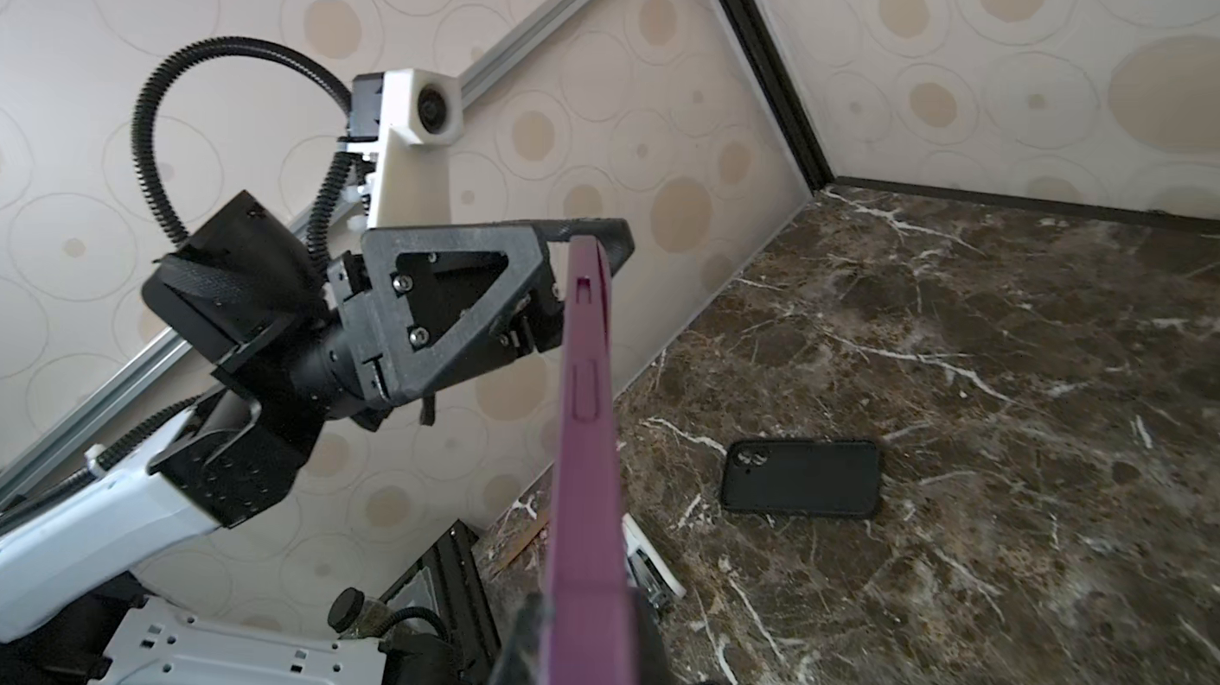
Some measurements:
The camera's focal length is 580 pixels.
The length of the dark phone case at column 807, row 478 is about 148 millimeters.
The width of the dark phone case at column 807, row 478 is 69 millimeters.
